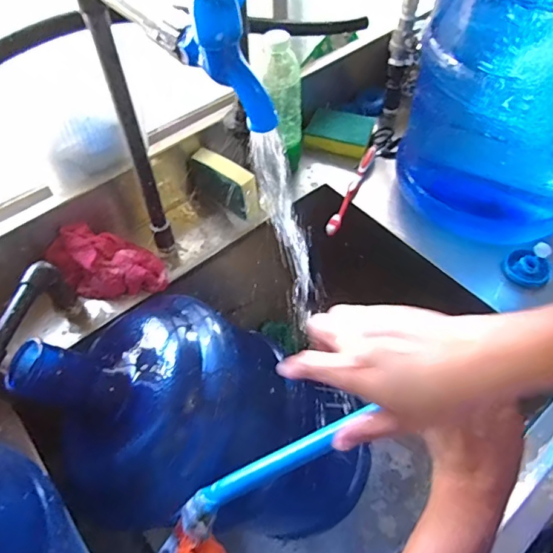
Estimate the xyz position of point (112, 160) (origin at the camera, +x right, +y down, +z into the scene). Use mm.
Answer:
(-212, -150, 617)

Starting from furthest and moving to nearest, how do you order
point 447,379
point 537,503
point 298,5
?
point 298,5 → point 537,503 → point 447,379

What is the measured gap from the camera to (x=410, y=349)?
304 mm

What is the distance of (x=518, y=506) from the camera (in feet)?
1.573

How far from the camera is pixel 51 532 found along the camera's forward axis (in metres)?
0.410

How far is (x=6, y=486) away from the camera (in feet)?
1.267

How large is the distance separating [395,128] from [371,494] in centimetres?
63.2

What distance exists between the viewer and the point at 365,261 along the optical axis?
2.595ft

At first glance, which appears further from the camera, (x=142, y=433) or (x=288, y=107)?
(x=288, y=107)

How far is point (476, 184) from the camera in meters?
0.680

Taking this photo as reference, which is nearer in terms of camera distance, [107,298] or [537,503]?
[537,503]

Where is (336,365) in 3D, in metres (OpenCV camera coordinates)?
(0.041, 0.060, 0.325)

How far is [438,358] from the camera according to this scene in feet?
0.969

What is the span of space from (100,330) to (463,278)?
47.6 cm

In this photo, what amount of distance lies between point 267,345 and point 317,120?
0.394 meters

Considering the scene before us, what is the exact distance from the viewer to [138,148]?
523 millimetres

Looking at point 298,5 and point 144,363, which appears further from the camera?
point 298,5

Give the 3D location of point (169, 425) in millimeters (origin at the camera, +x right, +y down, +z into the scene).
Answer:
(-112, 157, 502)

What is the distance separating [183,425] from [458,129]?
52.8 cm

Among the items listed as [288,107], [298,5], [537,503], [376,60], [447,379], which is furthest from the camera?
[376,60]

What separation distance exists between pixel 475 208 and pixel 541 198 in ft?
0.302

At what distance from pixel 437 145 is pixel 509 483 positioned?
0.485m

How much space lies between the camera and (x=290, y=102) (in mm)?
672
